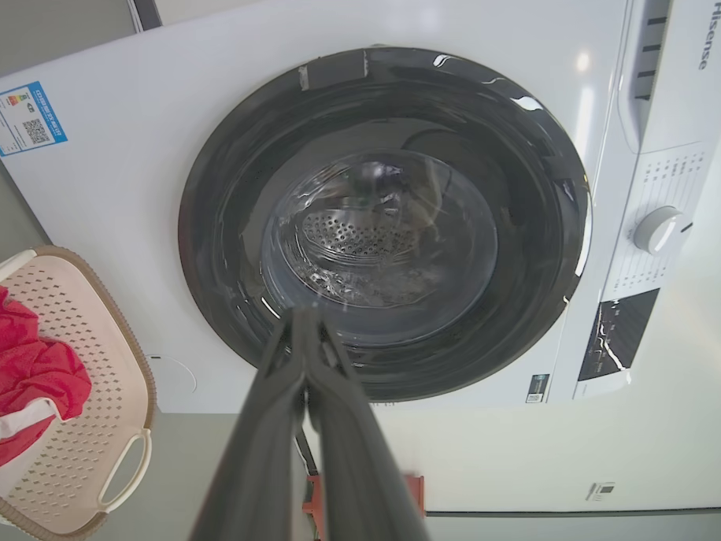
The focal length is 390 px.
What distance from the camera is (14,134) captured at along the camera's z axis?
0.463 m

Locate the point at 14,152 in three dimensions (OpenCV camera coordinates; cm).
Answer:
(-47.2, -16.5, 47.4)

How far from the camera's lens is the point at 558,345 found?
62.0 cm

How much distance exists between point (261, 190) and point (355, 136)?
0.132 m

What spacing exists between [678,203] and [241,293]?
1.867 feet

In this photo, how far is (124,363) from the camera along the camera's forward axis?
1.730ft

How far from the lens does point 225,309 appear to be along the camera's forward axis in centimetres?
55.7

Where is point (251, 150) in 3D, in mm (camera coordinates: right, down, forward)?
(-127, -139, 445)

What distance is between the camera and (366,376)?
24.62 inches

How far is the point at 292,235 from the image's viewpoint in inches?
22.27

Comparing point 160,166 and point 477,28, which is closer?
point 477,28

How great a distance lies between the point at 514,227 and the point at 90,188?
0.561 meters

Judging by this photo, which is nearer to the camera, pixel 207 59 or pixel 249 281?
pixel 207 59

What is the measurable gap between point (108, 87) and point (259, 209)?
0.228m

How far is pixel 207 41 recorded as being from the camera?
1.336 ft

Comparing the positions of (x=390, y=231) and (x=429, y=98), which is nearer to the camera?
(x=429, y=98)

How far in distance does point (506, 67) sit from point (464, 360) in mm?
379

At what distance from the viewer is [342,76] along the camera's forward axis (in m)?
0.393

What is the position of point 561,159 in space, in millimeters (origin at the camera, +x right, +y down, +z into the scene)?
(211, -117, 445)

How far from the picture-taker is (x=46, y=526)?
14.68 inches

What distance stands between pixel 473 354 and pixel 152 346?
0.536 meters
